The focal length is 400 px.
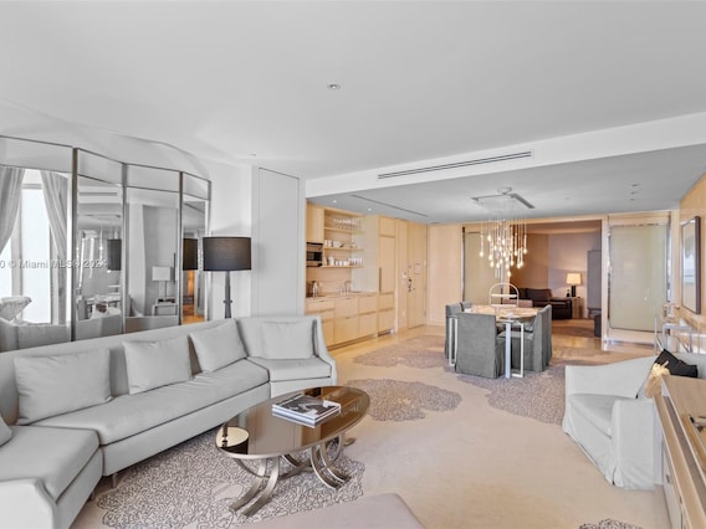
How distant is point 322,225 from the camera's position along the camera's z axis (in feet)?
22.1

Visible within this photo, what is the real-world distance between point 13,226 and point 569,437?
4754mm

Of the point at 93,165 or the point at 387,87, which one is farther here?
the point at 93,165

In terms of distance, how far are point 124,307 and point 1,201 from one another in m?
1.32

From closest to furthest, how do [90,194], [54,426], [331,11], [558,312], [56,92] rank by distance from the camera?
[331,11] → [54,426] → [56,92] → [90,194] → [558,312]

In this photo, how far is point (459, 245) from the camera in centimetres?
930

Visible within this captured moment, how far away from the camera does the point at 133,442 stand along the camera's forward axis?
261 centimetres

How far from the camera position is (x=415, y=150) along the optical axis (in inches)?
173

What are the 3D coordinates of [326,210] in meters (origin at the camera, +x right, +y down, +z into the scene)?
(-0.47, -0.95, 7.12)

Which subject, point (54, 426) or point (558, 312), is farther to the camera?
point (558, 312)

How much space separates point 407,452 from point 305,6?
2927 millimetres

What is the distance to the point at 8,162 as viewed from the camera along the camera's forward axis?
312cm

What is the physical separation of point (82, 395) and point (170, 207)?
221 cm

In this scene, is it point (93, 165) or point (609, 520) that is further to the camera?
point (93, 165)

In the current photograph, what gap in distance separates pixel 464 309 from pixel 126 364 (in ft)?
15.5

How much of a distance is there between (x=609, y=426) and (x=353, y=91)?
2.89 m

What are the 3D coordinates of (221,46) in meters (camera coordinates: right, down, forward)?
(-0.76, -1.26, 2.32)

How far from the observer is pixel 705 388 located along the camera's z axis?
185 cm

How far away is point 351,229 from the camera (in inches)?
303

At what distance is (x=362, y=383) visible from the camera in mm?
4749

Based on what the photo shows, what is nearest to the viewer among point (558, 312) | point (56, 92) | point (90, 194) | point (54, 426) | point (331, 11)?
point (331, 11)

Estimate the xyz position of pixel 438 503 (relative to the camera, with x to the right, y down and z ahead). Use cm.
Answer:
(50, 142, 241)

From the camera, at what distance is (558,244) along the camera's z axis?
11.8 m
